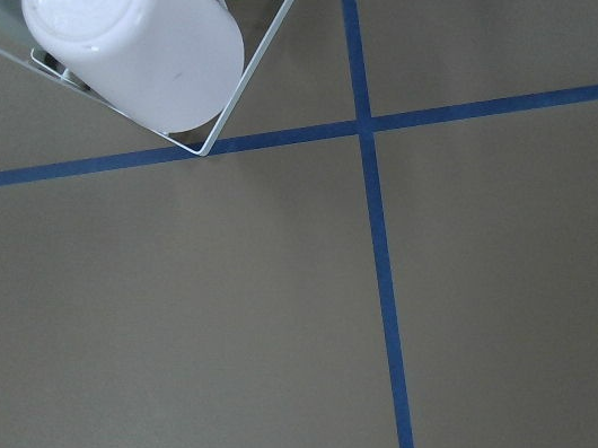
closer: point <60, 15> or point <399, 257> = point <60, 15>
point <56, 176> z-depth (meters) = 0.371
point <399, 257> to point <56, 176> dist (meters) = 0.244
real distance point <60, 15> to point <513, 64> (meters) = 0.274
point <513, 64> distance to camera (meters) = 0.345
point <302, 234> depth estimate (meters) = 0.358
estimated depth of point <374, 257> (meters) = 0.354
